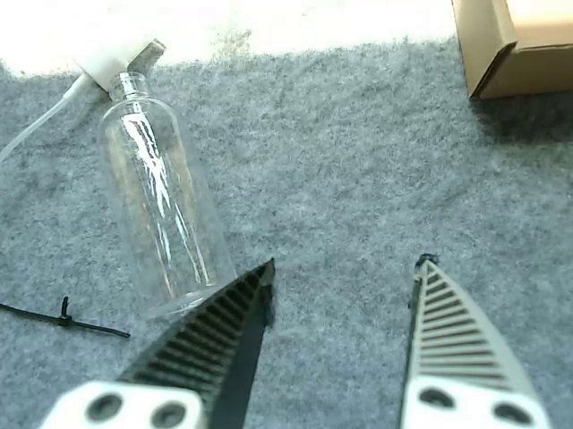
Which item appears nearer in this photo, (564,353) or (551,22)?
(564,353)

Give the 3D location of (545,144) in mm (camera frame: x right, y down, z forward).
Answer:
(116, -31, 181)

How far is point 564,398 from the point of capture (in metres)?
0.161

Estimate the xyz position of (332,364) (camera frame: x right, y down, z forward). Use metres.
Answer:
(0.020, 0.065, 0.175)

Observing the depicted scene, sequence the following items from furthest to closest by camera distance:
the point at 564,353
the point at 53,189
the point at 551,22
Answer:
the point at 53,189
the point at 551,22
the point at 564,353

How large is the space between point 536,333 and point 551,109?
0.327ft

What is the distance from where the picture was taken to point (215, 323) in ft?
0.336

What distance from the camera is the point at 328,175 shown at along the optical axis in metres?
0.192

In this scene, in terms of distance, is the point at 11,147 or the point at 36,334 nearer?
the point at 36,334

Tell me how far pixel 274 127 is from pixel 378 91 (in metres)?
0.053

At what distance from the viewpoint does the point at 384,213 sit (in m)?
0.185

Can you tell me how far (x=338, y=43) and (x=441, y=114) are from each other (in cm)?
6.3

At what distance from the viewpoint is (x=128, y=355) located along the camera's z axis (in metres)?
0.189

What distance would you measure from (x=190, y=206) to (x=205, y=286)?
0.040 metres

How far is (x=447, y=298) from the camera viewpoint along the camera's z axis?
0.355ft

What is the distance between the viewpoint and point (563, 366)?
0.163 m

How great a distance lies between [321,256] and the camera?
7.27 inches
